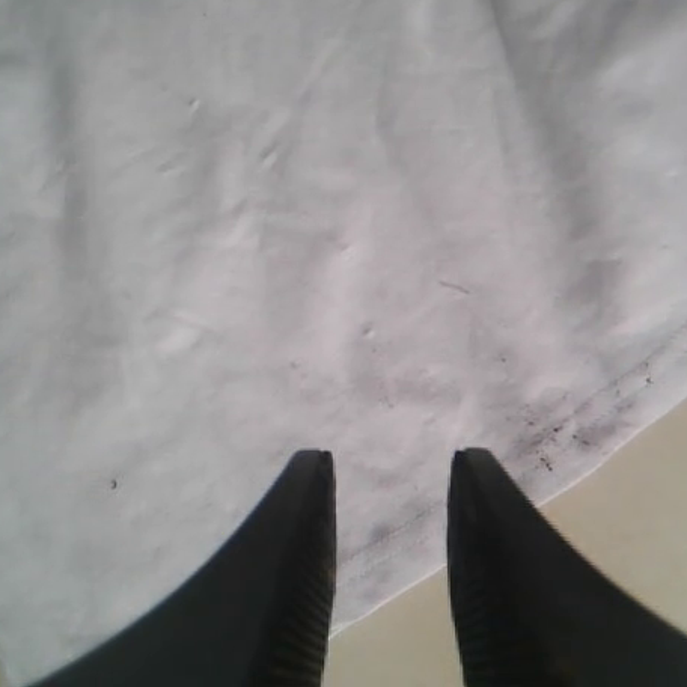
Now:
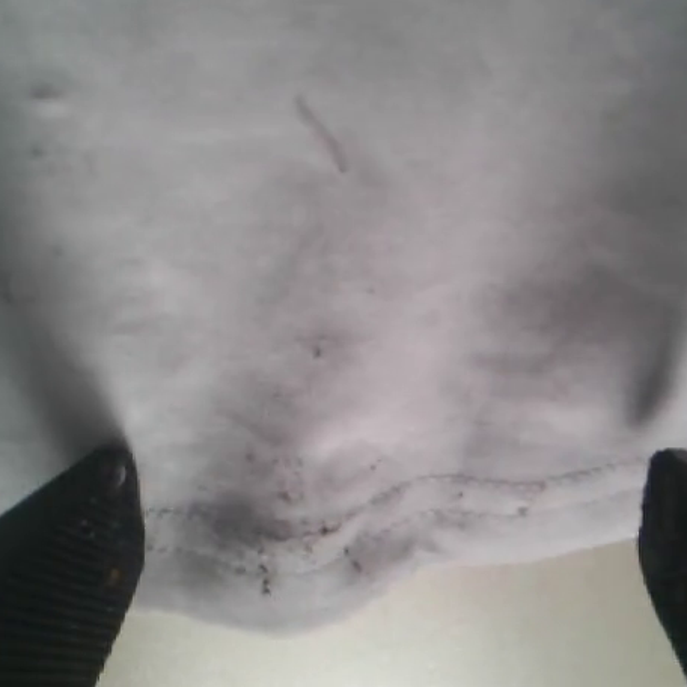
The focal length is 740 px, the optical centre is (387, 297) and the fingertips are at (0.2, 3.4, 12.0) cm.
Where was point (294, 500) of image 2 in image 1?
[536, 423]
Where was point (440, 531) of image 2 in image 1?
[623, 414]
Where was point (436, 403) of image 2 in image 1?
[573, 357]
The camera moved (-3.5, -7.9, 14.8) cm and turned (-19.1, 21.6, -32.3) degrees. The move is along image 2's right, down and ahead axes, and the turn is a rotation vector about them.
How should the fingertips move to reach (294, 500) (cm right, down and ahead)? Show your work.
Match in image 1: (536, 423)
Lens distortion: small
Corrected for the turn = (536, 423) rotated by (19.1, -21.6, 32.3) degrees = (245, 166)
Shift in y = 166 - 500 = -334 px
Pixels from centre = 166 - 297 = -131 px
Depth = (focal length * move down - pixels from centre * move ahead) / shift = (740 * (-7.9) - (-131) * 14.8) / (-334) = (-5846 - (-1938.8)) / (-334) = -3907.2 / (-334) = 11.7 cm
Right of the camera = (x - centre x) * depth / focal length = (294 - 387) * 11.7 / 740 = -1.5 cm
Down from the camera = (y - centre y) * depth / focal length = (500 - 297) * 11.7 / 740 = 3.2 cm
Offset = (right, down, depth) - fingertips = (-1.5, 3.2, 11.7) - (0.2, 3.4, 12.0) = (-1.7, -0.2, -0.3) cm
Would closing now pinch that exact spot? yes
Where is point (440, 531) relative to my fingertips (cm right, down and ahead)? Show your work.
Match in image 1: (623, 414)
Lens distortion: small
Corrected for the turn = (623, 414) rotated by (19.1, -21.6, 32.3) degrees = (321, 202)
Shift in y = 202 - 531 = -329 px
Pixels from centre = 202 - 297 = -95 px
Depth = (focal length * move down - pixels from centre * move ahead) / shift = (740 * (-7.9) - (-95) * 14.8) / (-329) = (-5846 - (-1406)) / (-329) = -4440 / (-329) = 13.5 cm
Right of the camera = (x - centre x) * depth / focal length = (440 - 387) * 13.5 / 740 = 1.0 cm
Down from the camera = (y - centre y) * depth / focal length = (531 - 297) * 13.5 / 740 = 4.3 cm
Offset = (right, down, depth) - fingertips = (1.0, 4.3, 13.5) - (0.2, 3.4, 12.0) = (0.8, 0.9, 1.5) cm
Would closing now pinch that exact spot? maybe
